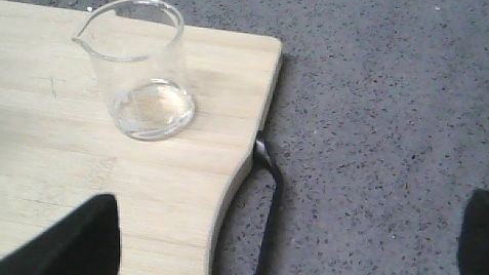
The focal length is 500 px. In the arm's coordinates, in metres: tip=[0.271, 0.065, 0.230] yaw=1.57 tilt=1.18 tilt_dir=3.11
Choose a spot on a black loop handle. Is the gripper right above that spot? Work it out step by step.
Black loop handle: pixel (258, 235)
Where the gripper would land: below the image
Offset right in the image ≈ -0.014 m
Offset up in the image ≈ 0.070 m
Image right, in the arm's axes = (cos(yaw), sin(yaw)) = (cos(1.57), sin(1.57)) = (0.001, 1.000)
Image up, in the arm's axes = (-sin(yaw), cos(yaw)) = (-1.000, 0.001)
Move = offset right · image right + offset up · image up = -0.014 · (0.001, 1.000) + 0.070 · (-1.000, 0.001) = (-0.070, -0.014) m
Target = tip + move = (0.271, 0.065) + (-0.070, -0.014) = (0.201, 0.051) m
Length of the move = √((-0.070)² + (-0.014)²) = 0.071 m
Lined up (within 0.02 m)? 0.071 ≥ 0.02, so no
